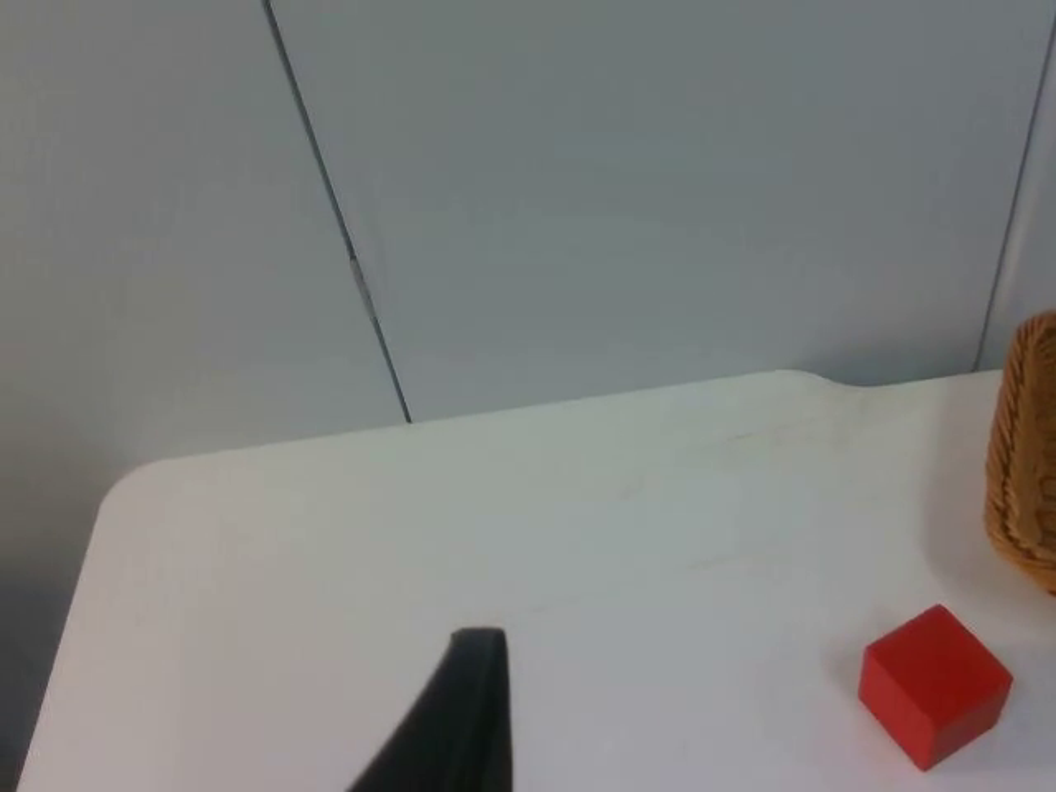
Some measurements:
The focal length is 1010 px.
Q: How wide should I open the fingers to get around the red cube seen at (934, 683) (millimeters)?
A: 64 millimeters.
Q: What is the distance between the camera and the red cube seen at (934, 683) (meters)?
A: 0.472 meters.
